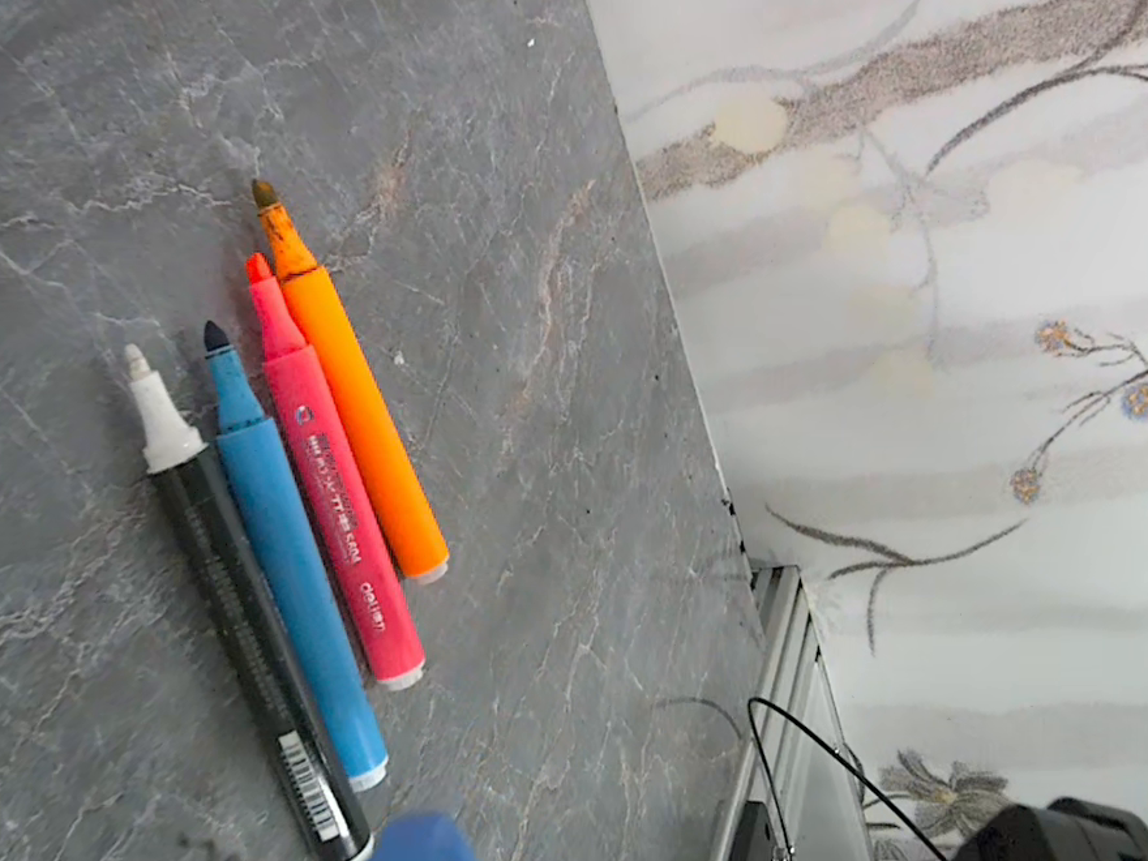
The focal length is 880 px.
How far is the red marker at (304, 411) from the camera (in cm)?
23.4
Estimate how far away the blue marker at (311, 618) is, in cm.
21.7
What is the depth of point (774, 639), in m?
0.613
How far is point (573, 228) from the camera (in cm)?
43.2
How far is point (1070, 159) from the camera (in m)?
0.510
